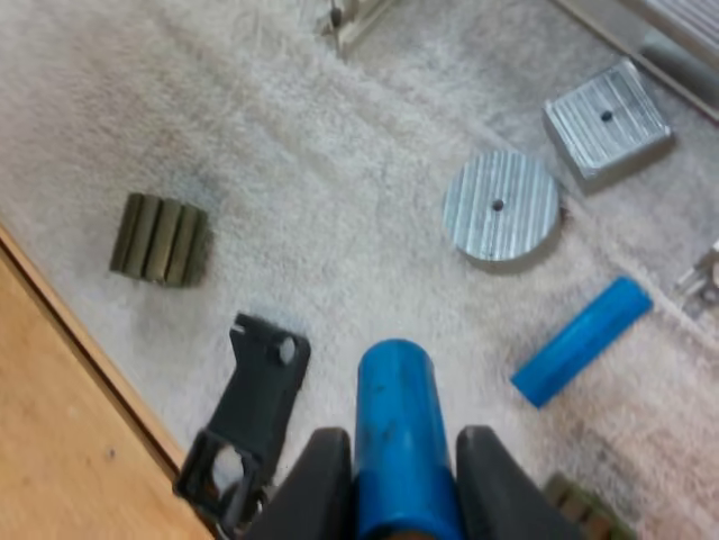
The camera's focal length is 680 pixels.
Distance between the blue cylinder at <402, 469> and the black bracket at <248, 424> please
A rough figure will do. Use a full sentence.
From the blue cylinder at <402, 469> to the black bracket at <248, 424> it is 23 cm.
For my lab report, what is the width of the grey disc at <500, 219>? A rough figure will do. Use a full sentence.
Edge to edge, the grey disc at <500, 219> spans 5 cm.
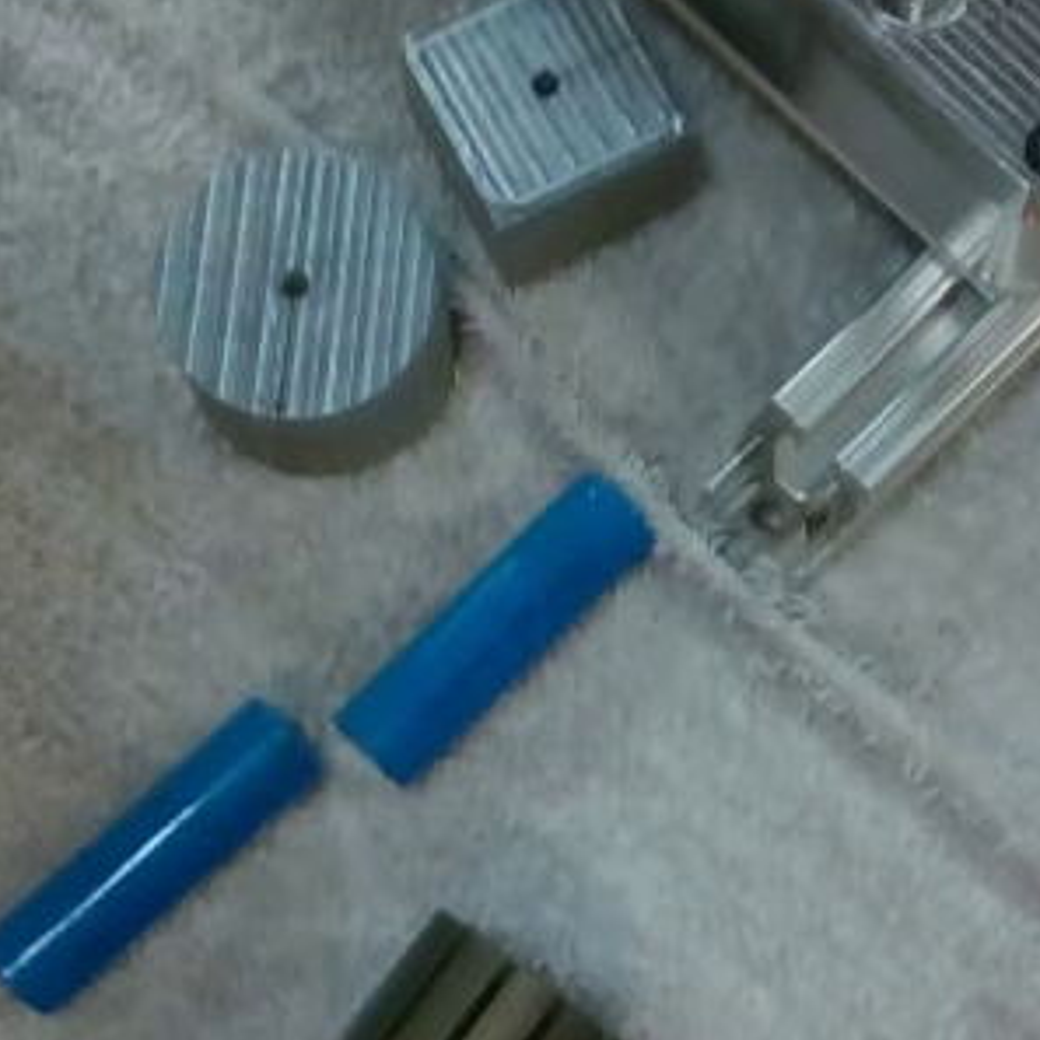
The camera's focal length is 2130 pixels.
Distance between the grey square block at <555, 124> and the blue cylinder at <257, 765> please
A rough figure will do. Use a full sentence.
From the grey square block at <555, 124> to the blue cylinder at <257, 765> it is 12 cm.
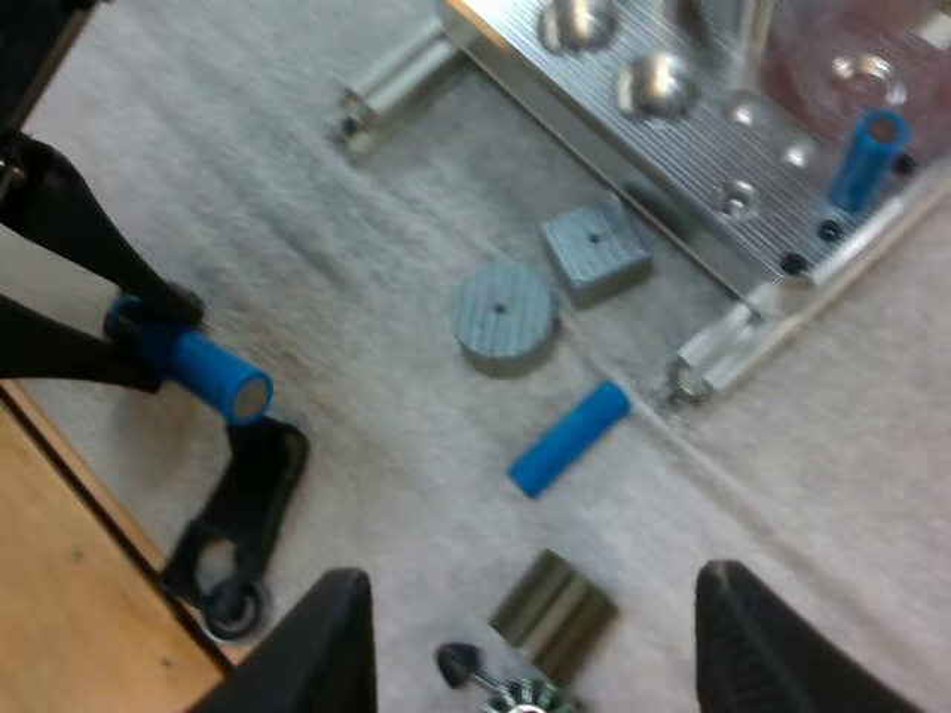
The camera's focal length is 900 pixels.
Distance between the black bracket at <242, 516> and the blue cylinder at <569, 438> please
A rough figure will do. Use a full sentence.
From the black bracket at <242, 516> to the blue cylinder at <569, 438> it is 15 cm.
